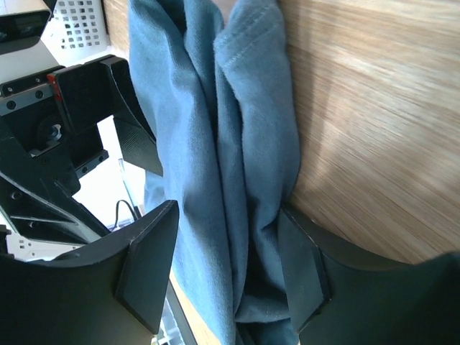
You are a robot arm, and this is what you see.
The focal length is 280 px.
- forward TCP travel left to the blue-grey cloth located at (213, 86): 3 cm
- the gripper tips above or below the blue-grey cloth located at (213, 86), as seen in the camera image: below
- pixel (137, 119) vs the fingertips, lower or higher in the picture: higher
